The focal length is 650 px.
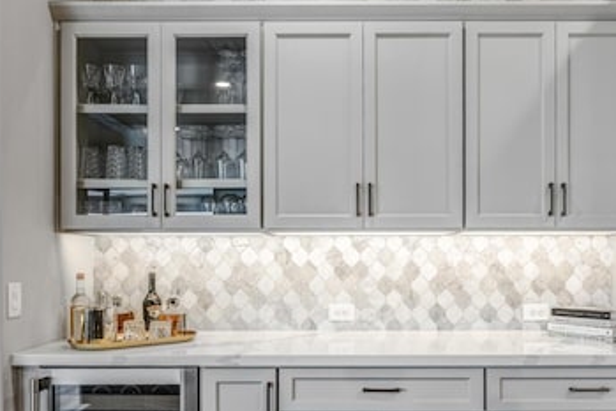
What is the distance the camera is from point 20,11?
8.86ft

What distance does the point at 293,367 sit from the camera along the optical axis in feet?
8.24

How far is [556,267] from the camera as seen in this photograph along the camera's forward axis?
126 inches

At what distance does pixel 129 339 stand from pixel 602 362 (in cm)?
196

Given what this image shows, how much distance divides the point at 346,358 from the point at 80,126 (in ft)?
5.23

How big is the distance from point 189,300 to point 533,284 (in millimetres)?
1742

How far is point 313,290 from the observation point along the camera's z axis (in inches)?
128

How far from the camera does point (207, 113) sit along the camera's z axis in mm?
2984

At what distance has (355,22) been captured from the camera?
116 inches

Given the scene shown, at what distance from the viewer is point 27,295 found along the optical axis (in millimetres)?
2654

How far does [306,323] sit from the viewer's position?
3241 mm

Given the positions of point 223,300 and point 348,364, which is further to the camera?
point 223,300

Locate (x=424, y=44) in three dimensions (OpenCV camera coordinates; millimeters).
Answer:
(521, -708, 2936)

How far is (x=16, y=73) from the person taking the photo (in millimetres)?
2649

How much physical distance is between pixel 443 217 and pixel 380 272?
0.53 metres

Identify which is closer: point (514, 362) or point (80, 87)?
point (514, 362)

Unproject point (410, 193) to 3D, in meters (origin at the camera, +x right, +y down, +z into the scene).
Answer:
(0.46, -0.05, 2.89)

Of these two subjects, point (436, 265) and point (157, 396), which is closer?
point (157, 396)

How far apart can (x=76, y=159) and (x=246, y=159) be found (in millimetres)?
754

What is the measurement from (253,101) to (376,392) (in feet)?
4.53

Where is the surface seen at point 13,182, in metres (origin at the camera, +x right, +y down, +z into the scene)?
(-1.15, -0.08, 2.58)
